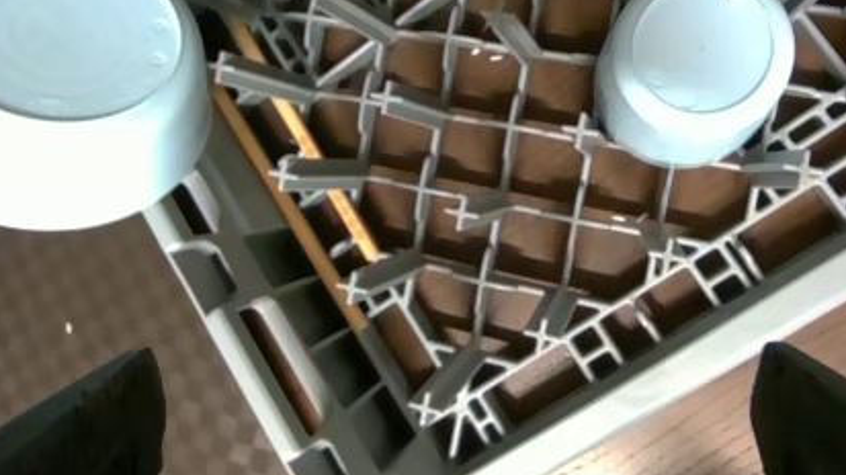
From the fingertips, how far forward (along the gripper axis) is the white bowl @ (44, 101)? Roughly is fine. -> 14 centimetres
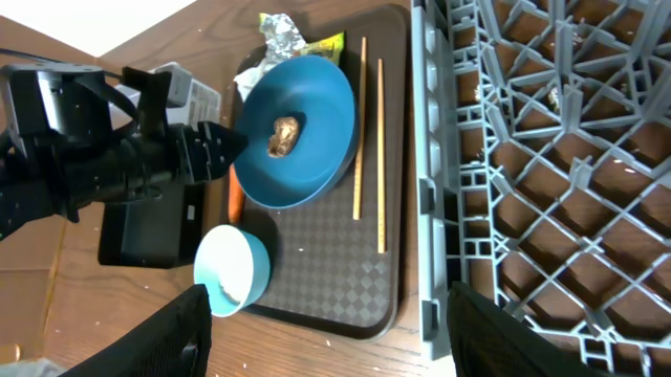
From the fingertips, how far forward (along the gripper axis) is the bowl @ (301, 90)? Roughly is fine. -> 42 centimetres
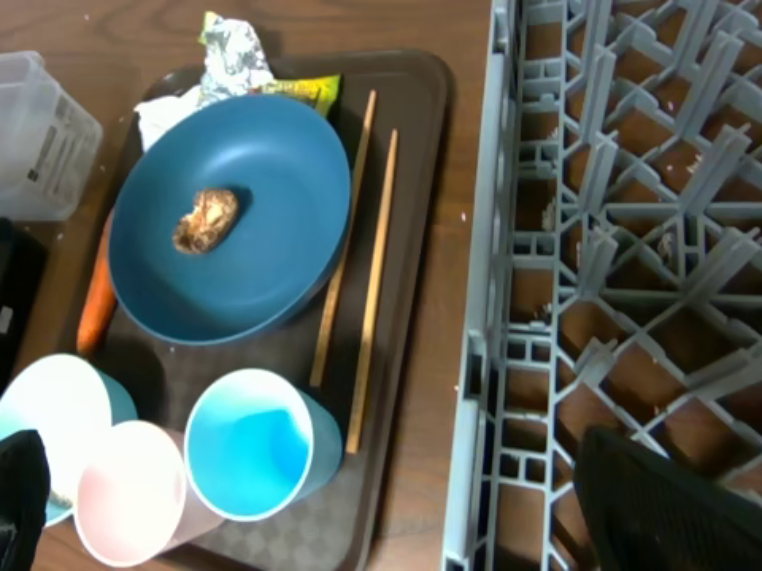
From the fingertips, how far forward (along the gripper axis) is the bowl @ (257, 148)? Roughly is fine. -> 36 centimetres
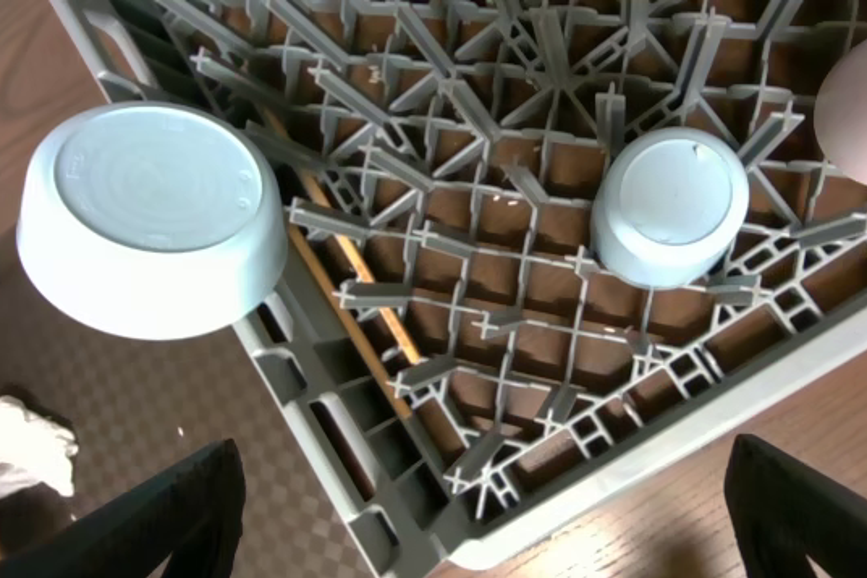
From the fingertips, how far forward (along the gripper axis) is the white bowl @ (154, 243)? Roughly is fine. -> 14 centimetres
